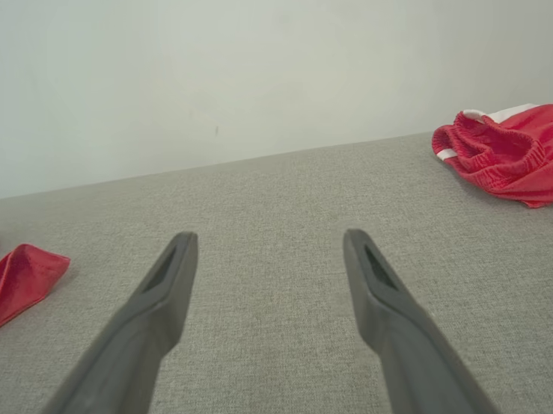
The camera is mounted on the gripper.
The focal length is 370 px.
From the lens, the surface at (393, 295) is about 85 millimetres away.
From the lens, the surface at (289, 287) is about 241 millimetres away.
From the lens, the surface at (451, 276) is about 225 millimetres away.
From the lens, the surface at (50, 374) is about 214 millimetres away.
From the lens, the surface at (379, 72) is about 567 millimetres away.
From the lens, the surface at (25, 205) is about 442 millimetres away.
